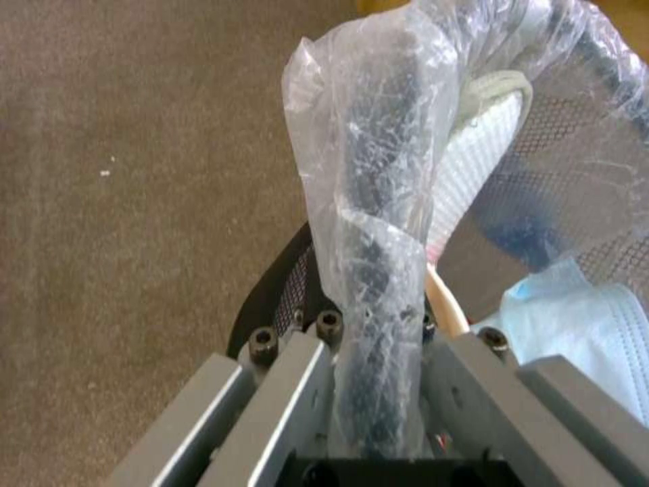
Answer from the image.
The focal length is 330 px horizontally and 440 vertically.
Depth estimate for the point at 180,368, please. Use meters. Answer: About 0.358 m
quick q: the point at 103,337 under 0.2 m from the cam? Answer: No
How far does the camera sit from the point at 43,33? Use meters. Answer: About 0.516 m
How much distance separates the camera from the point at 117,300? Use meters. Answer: About 0.375 m
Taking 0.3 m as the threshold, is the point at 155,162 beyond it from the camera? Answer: Yes
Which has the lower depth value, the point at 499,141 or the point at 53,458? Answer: The point at 499,141
